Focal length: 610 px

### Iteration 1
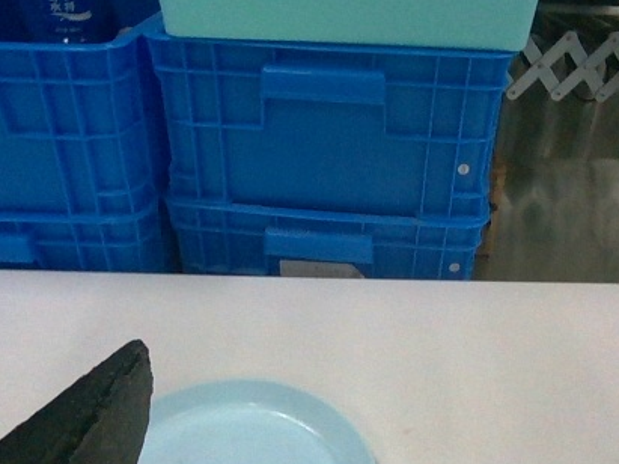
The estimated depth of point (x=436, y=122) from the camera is 20.6 inches.

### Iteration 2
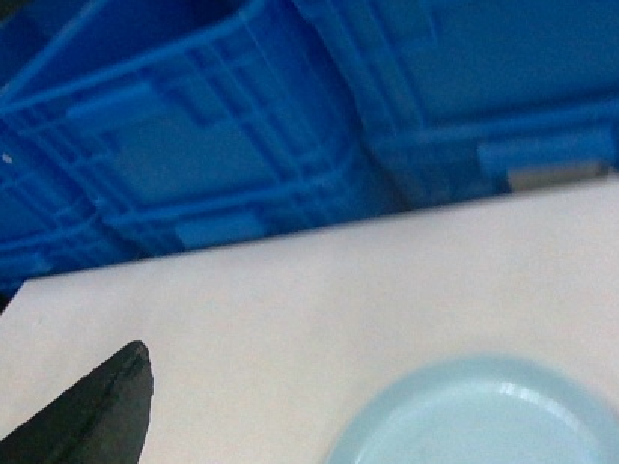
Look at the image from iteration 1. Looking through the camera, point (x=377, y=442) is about 15.9 inches away.

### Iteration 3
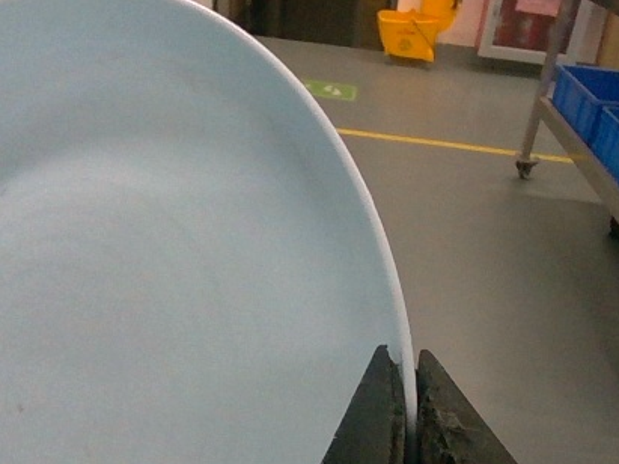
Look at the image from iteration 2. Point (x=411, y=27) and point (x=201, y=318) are 12.6 inches apart.

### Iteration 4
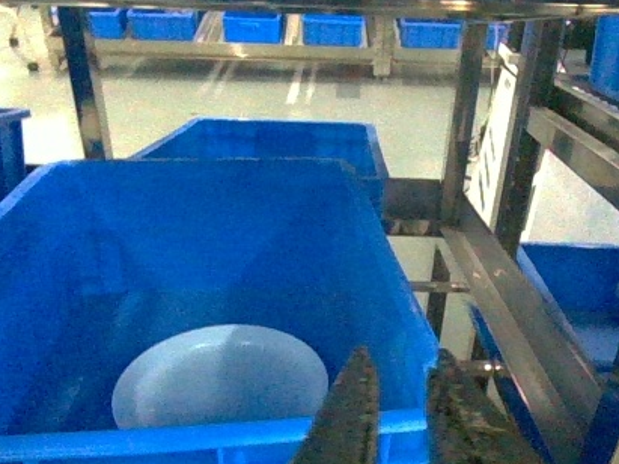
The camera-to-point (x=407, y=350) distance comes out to 14.5 inches.
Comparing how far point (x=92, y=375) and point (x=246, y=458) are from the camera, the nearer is point (x=246, y=458).
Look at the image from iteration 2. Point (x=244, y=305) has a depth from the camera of 21.9 inches.
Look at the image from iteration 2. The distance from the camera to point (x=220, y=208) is 24.3 inches.
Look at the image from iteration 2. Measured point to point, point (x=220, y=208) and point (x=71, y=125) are 6.2 inches apart.
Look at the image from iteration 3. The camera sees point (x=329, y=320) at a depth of 4.5 inches.
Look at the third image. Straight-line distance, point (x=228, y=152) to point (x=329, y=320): 1.7 inches.
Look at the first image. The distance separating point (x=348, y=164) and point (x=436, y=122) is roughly 3.4 inches.
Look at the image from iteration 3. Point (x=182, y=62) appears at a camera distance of 5.2 inches.
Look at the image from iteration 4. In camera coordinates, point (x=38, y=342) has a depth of 23.2 inches.
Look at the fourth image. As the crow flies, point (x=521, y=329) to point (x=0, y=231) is 21.9 inches.
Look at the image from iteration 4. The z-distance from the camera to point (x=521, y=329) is 27.8 inches.
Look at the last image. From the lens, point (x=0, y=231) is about 20.7 inches away.
